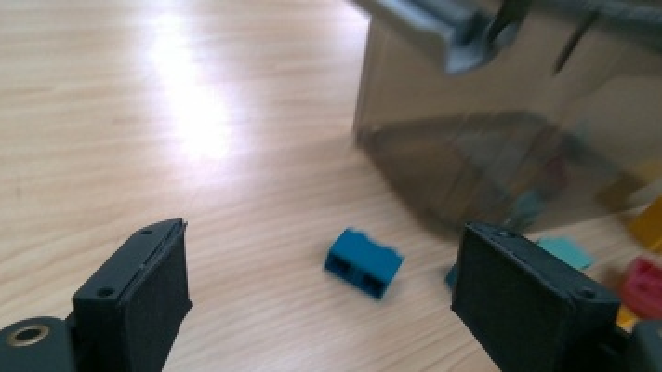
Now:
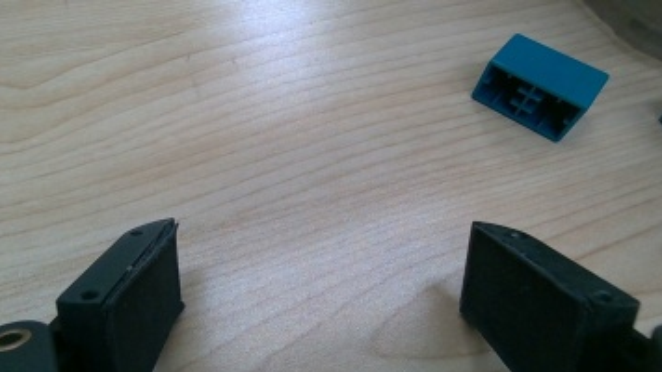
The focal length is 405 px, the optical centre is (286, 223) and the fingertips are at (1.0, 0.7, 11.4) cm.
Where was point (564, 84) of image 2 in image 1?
[375, 266]
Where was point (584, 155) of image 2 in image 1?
[396, 310]
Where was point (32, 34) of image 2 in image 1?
out of view
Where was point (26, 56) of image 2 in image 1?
out of view
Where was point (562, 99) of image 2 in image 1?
[373, 277]
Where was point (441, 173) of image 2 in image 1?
[300, 330]
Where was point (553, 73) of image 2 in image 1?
[369, 257]
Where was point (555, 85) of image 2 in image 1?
[370, 266]
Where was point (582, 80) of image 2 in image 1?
[386, 263]
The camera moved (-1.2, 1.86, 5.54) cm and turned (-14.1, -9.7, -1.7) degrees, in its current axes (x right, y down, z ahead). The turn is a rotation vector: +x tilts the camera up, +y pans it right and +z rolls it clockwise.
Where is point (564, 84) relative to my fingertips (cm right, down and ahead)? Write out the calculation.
Same point in image 1: (375, 266)
Lens distortion: small
Corrected for the turn = (375, 266) rotated by (14.1, 9.7, 1.7) degrees = (451, 169)
Shift in x = 451 - 564 = -113 px
Pixels from centre = 451 - 286 = 165 px
Depth = (focal length × move right - pixels from centre × move ahead) / shift = (405 × (-1.2) - 165 × 5.54) / (-113) = (-486 - 914.1) / (-113) = -1400.1 / (-113) = 12.4 cm
Right of the camera = (x - centre x) × depth / focal length = (564 - 286) × 12.4 / 405 = 8.5 cm
Down from the camera = (y - centre y) × depth / focal length = (84 - 223) × 12.4 / 405 = -4.3 cm
Offset = (right, down, depth) - fingertips = (8.5, -4.3, 12.4) - (1.0, 0.7, 11.4) = (7.5, -5.0, 1.0) cm
If I closed now, would that point be between the fingertips? no
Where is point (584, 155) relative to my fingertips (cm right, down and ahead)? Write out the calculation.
Same point in image 1: (396, 310)
Lens distortion: small
Corrected for the turn = (396, 310) rotated by (14.1, 9.7, 1.7) degrees = (469, 215)
Shift in x = 469 - 584 = -115 px
Pixels from centre = 469 - 286 = 183 px
Depth = (focal length × move right - pixels from centre × move ahead) / shift = (405 × (-1.2) - 183 × 5.54) / (-115) = (-486 - 1013.82) / (-115) = -1499.82 / (-115) = 13.0 cm
Right of the camera = (x - centre x) × depth / focal length = (584 - 286) × 13.0 / 405 = 9.6 cm
Down from the camera = (y - centre y) × depth / focal length = (155 - 223) × 13.0 / 405 = -2.2 cm
Offset = (right, down, depth) - fingertips = (9.6, -2.2, 13.0) - (1.0, 0.7, 11.4) = (8.6, -2.9, 1.6) cm
If I closed now, would that point be between the fingertips? no
